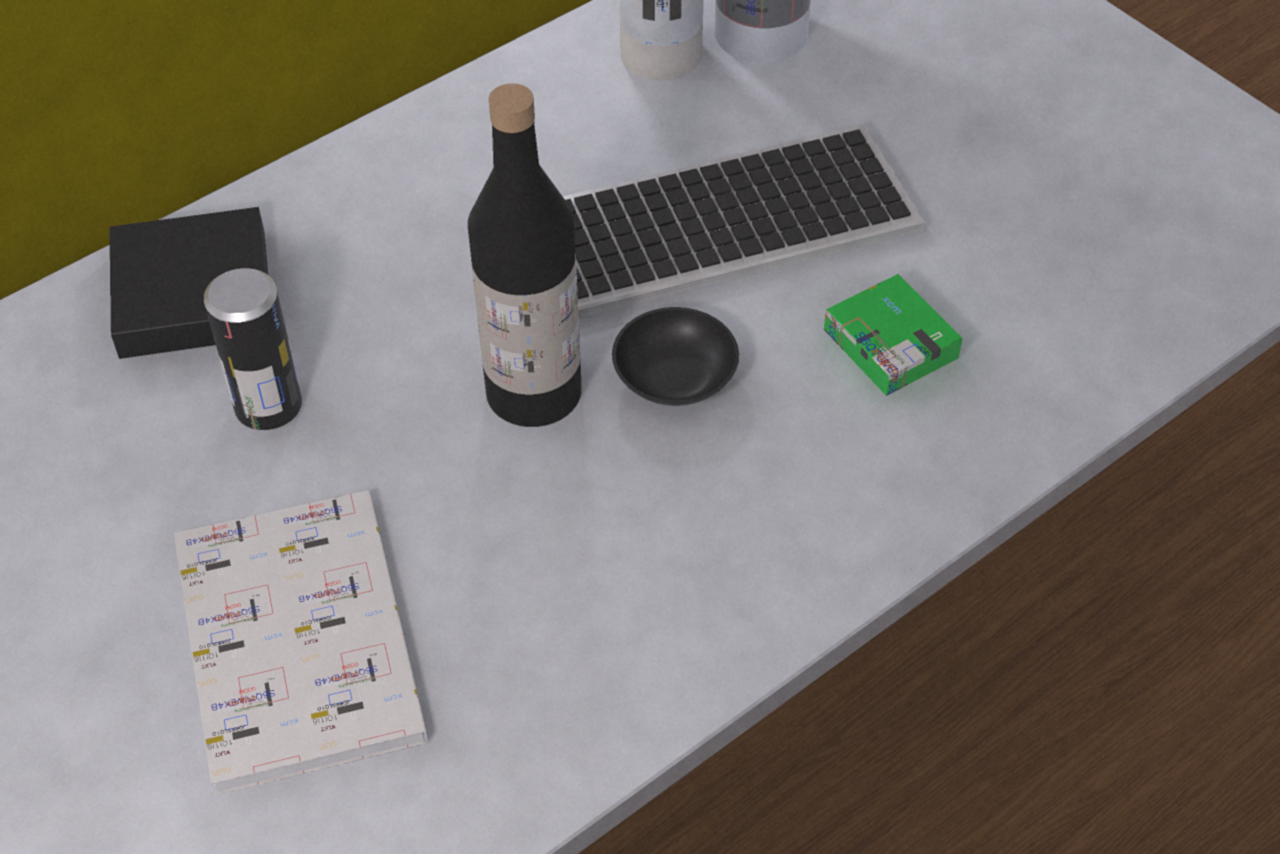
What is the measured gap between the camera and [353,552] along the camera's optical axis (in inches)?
52.93

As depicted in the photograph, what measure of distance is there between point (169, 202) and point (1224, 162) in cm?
105.8

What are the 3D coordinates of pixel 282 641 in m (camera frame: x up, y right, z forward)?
(-0.150, -0.251, 1.297)

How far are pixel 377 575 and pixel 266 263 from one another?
0.342 meters

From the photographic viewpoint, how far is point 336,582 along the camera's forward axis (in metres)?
1.328

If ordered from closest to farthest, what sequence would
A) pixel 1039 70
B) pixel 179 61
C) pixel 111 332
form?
pixel 111 332 → pixel 1039 70 → pixel 179 61

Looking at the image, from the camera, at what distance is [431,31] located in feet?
6.683

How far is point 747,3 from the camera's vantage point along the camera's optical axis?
5.444ft

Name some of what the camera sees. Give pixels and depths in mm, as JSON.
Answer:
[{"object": "box", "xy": [176, 276], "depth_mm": 1499}]

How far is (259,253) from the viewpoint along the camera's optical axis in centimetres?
151.5

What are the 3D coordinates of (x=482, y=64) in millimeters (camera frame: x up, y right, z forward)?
(335, -146, 1709)

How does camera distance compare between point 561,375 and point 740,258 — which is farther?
point 740,258

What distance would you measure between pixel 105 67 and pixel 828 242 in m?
0.740

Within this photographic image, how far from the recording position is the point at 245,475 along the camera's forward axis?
1410mm

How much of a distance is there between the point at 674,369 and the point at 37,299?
0.531 metres

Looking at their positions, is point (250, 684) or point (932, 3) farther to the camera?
point (932, 3)

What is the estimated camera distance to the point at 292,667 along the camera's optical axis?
128.4 centimetres

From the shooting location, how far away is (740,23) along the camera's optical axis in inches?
66.15
